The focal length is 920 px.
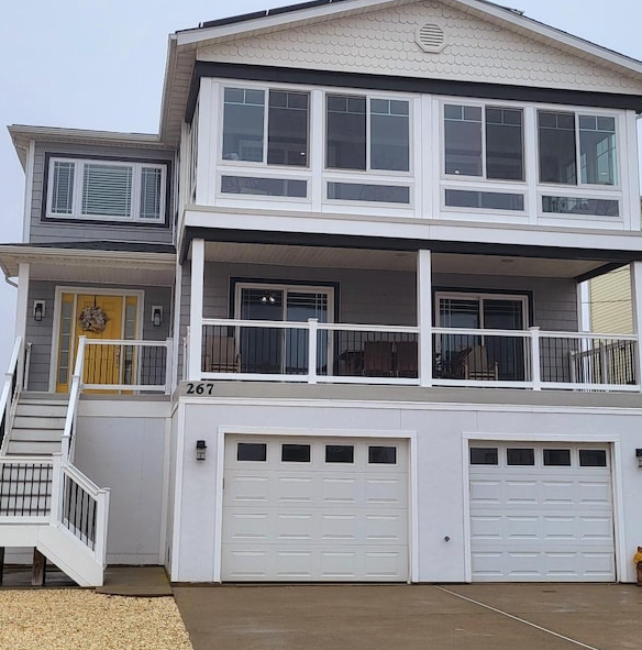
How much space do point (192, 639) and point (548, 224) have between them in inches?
337

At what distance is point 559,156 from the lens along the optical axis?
14.3m

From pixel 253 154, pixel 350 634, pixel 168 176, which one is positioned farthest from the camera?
pixel 168 176

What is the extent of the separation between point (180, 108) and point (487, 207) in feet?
18.1

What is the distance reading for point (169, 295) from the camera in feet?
56.0

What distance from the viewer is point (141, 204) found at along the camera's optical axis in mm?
17669

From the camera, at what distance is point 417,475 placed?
12.7 meters

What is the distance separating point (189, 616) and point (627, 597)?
560 centimetres

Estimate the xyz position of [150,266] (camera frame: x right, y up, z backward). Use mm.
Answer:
(-2943, 1003, -15762)

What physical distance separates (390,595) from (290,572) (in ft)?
5.33

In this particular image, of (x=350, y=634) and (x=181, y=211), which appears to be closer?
(x=350, y=634)

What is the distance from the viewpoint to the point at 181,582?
11.9 m

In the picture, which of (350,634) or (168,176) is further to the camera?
(168,176)

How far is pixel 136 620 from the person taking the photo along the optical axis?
9.02 metres

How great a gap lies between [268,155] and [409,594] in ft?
21.2

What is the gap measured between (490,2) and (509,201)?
3078mm

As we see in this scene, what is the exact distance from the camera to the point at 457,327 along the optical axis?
1613cm

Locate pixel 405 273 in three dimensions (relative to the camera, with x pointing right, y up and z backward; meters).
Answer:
(1.43, 0.88, -15.62)

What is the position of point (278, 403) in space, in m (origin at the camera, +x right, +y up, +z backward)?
(-0.58, -1.08, -12.64)

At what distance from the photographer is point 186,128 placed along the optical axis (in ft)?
52.3

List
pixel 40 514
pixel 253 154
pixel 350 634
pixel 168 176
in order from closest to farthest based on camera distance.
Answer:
pixel 350 634 → pixel 40 514 → pixel 253 154 → pixel 168 176

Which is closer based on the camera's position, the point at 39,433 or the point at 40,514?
the point at 40,514

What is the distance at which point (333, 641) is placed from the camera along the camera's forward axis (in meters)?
8.33
